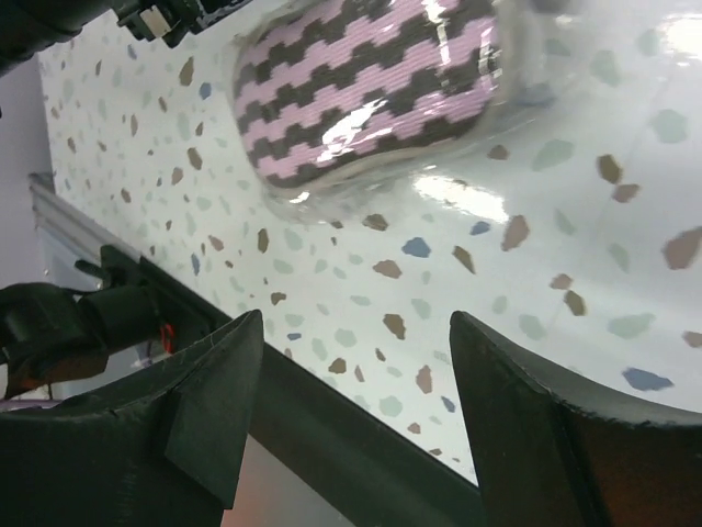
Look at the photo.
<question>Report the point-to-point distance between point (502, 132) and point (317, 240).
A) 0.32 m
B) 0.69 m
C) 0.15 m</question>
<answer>C) 0.15 m</answer>
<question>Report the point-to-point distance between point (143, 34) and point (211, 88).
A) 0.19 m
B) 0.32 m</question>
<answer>A) 0.19 m</answer>
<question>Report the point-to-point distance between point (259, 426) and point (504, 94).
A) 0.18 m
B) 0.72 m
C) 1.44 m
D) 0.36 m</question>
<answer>D) 0.36 m</answer>
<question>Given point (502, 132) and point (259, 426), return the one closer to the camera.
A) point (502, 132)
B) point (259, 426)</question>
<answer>A) point (502, 132)</answer>
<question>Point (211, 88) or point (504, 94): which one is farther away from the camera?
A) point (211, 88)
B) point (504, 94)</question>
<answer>A) point (211, 88)</answer>
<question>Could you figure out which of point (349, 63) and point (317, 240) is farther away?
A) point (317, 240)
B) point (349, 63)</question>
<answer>A) point (317, 240)</answer>
